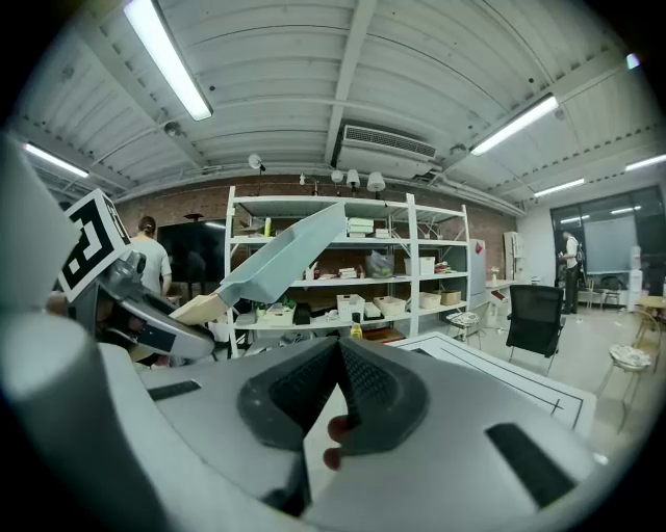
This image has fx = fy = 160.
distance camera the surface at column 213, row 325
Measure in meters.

1.922 m.

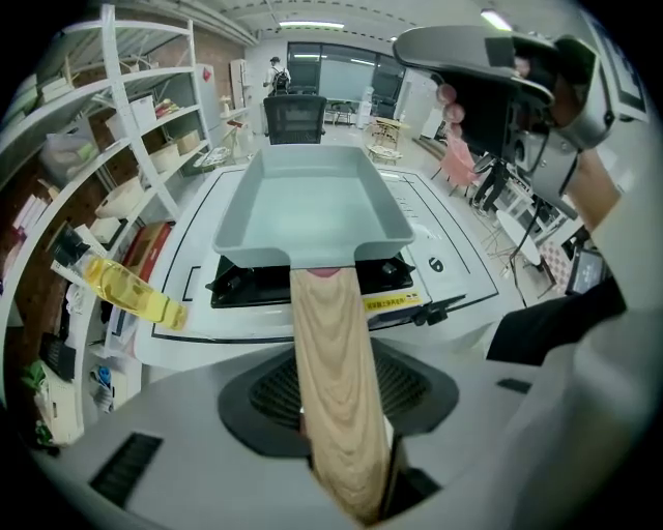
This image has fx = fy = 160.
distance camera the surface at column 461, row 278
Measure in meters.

0.176 m.

